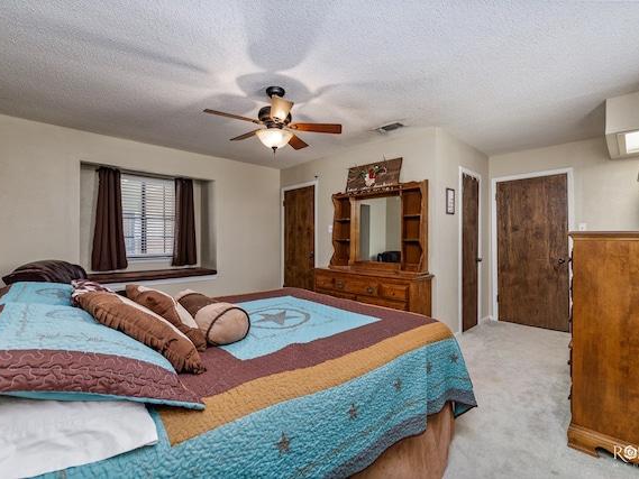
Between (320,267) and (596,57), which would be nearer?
(596,57)

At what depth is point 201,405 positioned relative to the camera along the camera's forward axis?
35.1 inches

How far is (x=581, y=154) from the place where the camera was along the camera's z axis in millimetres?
3990

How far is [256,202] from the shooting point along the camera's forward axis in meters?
5.26

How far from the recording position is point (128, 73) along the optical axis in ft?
7.70

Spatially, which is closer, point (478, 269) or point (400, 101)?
point (400, 101)

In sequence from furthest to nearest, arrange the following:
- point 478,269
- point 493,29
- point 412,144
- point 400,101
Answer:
point 478,269
point 412,144
point 400,101
point 493,29

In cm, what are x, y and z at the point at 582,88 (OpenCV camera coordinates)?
(215, -124, 260)

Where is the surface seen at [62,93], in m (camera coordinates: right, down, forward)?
(-2.21, -1.26, 2.65)

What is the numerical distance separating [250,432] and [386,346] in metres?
0.78

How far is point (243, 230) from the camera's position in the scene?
16.6 feet

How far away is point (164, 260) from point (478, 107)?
176 inches

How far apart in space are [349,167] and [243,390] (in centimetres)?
380

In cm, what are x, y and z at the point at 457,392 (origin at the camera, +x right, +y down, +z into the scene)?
(78, 86, 178)

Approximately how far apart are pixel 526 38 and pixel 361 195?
2476 millimetres

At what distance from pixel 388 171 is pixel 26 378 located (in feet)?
12.5

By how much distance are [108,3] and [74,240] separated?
279 centimetres

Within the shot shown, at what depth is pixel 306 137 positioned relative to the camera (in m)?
3.87

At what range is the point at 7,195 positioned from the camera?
3.12 meters

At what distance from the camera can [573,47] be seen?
6.78 ft

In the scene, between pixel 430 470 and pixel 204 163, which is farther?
pixel 204 163

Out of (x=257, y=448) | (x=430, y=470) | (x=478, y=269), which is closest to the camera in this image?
(x=257, y=448)

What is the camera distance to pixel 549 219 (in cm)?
423
